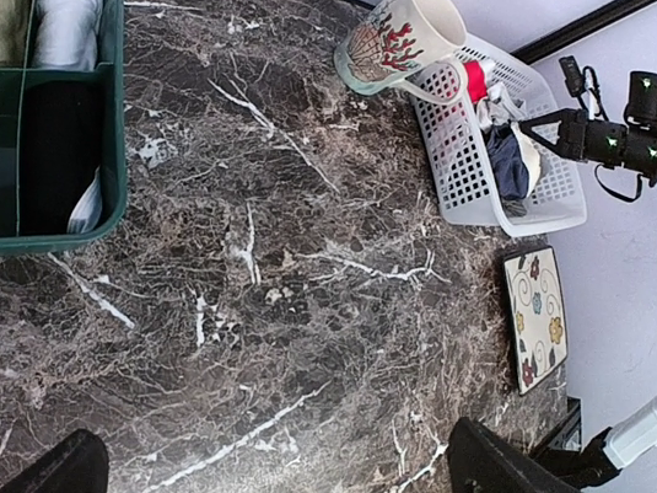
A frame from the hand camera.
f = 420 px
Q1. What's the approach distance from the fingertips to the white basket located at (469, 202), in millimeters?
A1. 358 mm.

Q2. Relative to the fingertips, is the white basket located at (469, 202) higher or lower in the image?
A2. Higher.

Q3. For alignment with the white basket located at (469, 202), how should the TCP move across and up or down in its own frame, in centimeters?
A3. 22.4 cm right; 6.2 cm down.

